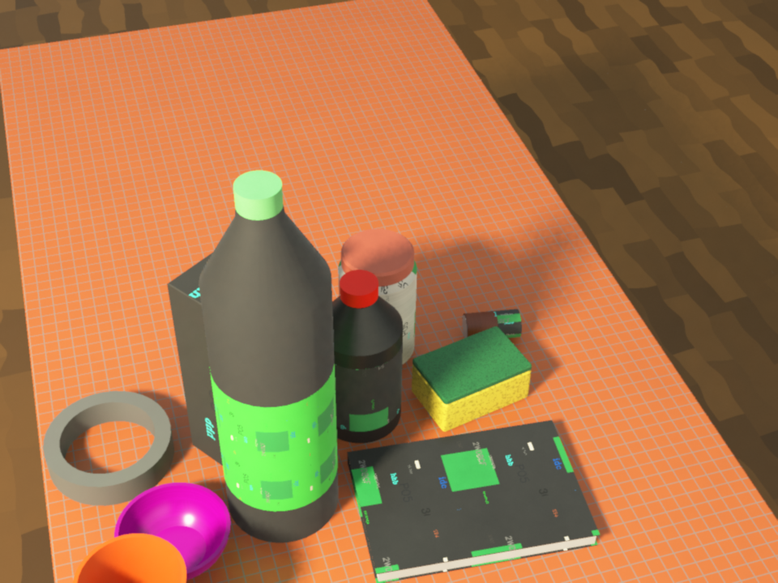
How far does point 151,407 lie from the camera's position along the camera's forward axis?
0.965 meters

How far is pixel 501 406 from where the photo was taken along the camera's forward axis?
0.998m

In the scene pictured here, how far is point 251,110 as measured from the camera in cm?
133.7

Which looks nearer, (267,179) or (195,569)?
(267,179)

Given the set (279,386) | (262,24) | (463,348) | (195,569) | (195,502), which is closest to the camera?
(279,386)

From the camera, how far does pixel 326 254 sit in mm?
1150

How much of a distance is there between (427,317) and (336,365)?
0.189m

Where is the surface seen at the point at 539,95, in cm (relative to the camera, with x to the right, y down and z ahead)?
(34.7, -45.4, 268.6)

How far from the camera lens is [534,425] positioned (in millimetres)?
968

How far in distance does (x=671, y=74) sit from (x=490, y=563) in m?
2.097

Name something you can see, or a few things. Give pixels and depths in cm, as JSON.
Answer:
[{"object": "battery", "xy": [491, 320], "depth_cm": 104.6}]

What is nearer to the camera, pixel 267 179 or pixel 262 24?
pixel 267 179

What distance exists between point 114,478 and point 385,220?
41.3 centimetres

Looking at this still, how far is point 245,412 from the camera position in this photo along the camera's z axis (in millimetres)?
799

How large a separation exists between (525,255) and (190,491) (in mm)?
429

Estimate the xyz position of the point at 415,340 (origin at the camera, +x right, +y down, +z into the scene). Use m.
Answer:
(0.024, 0.045, 1.061)

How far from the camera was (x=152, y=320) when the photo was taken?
107.8cm

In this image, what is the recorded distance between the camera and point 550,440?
957 mm
